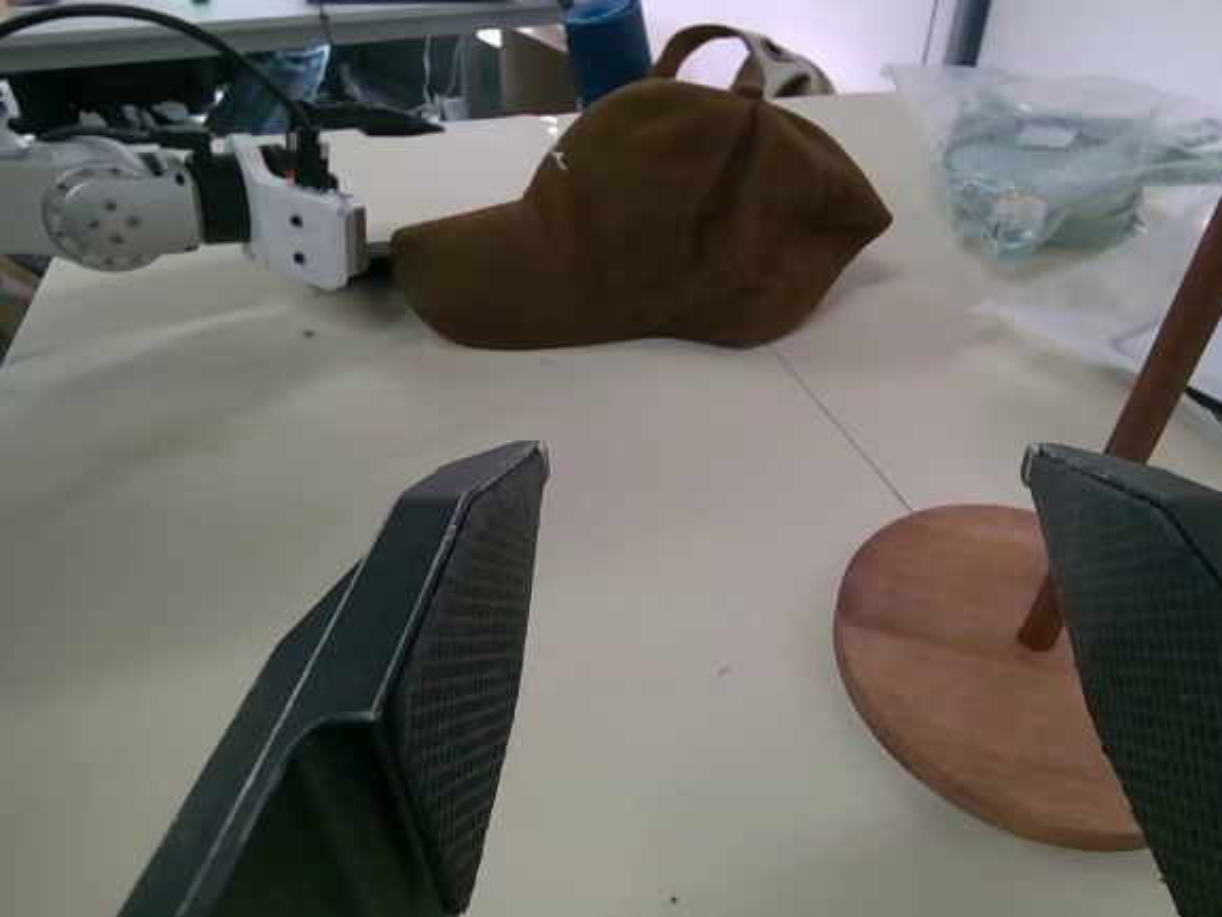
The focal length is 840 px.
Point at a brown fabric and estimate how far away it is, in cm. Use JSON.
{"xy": [691, 212], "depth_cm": 47.0}
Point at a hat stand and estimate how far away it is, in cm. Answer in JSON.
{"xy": [960, 676], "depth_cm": 30.5}
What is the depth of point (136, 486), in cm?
37.2
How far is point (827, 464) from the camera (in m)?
0.415
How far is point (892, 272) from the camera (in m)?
0.580
